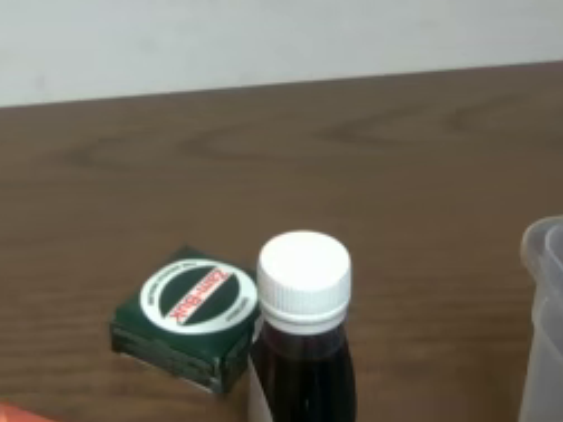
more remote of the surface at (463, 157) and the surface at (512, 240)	The surface at (463, 157).
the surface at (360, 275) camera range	15.9 in.
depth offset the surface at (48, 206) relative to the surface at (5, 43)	-3.5 in.
